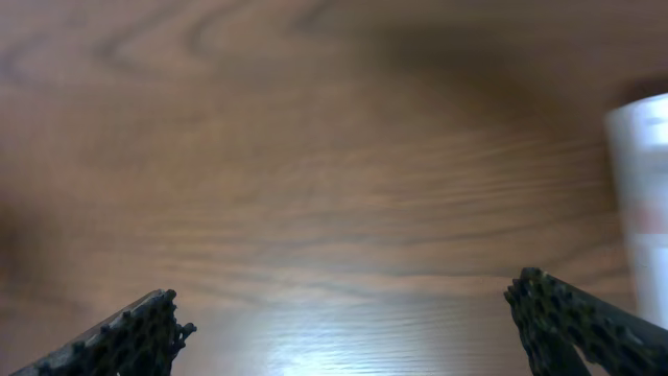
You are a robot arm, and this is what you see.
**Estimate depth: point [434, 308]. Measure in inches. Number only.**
10.7

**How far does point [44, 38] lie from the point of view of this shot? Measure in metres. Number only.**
0.327

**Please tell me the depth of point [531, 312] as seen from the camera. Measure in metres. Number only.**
0.085

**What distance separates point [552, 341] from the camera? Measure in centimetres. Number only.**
7.9

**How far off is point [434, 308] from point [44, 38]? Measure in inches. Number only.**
17.3

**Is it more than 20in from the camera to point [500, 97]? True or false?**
False.

